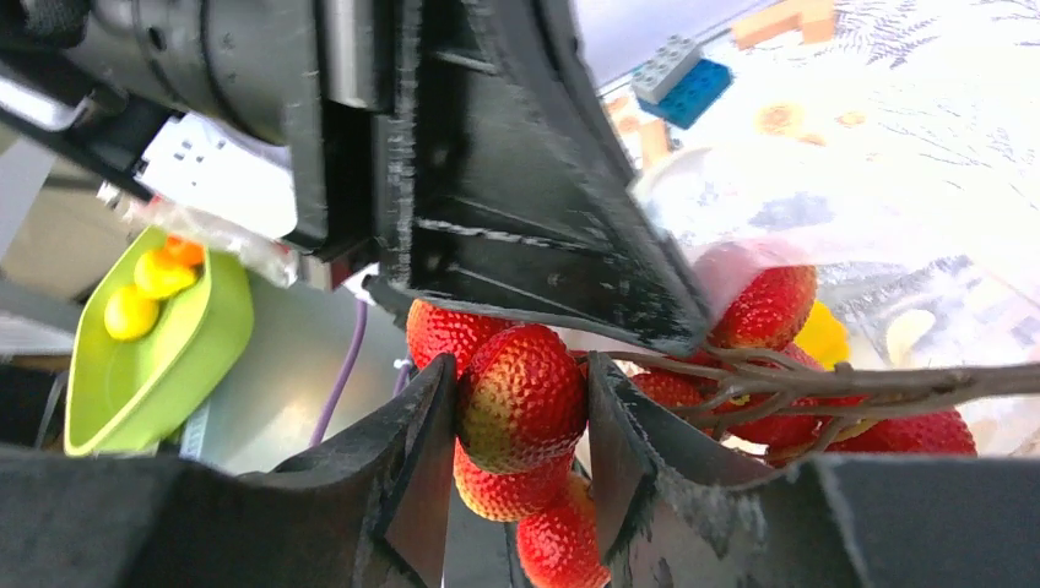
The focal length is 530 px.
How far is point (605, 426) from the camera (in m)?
0.107
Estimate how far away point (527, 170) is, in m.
0.127
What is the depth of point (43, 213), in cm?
232.1
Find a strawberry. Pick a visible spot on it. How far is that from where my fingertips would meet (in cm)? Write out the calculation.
Where the fingertips would meet: at (522, 365), depth ≈ 14.9 cm
Strawberry: at (521, 386), depth ≈ 12.8 cm
Ahead = object depth − fingertip depth = 12.8 − 14.9 = -2.1 cm
Right of the fingertips ≈ 0.0 cm
Down from the fingertips ≈ 0.3 cm
Straight-line distance = √(ahead² + right² + down²) = √((-2.1)² + 0.0² + 0.3²) = 2.1 cm
